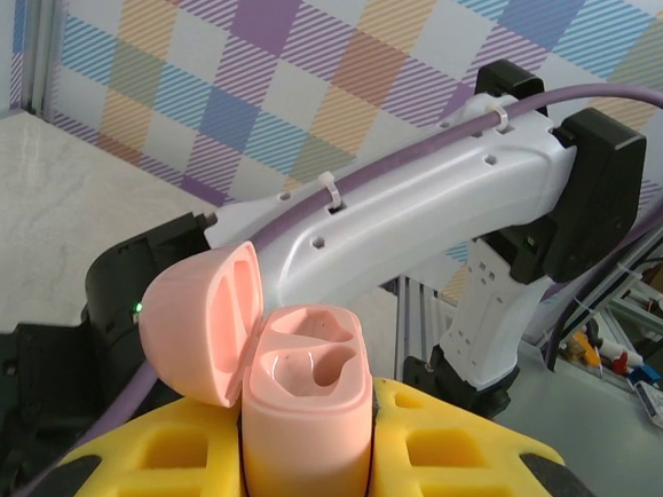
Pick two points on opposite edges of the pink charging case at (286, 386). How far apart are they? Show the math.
Physical size ≈ 4.5 cm
Endpoints: (191, 257), (363, 491)
Size in pixels = sqrt((363 - 191)^2 + (491 - 257)^2) = 290 px
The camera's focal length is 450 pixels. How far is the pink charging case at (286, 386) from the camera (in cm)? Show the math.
Distance = focal length * physical size / size in pixels = 450 * 4.5 / 290 = 7.0 cm
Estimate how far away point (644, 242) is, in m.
0.687
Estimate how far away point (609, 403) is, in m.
0.779
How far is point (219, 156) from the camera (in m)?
0.802
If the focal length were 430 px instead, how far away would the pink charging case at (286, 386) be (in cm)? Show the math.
Distance = focal length * physical size / size in pixels = 430 * 4.5 / 290 = 6.7 cm
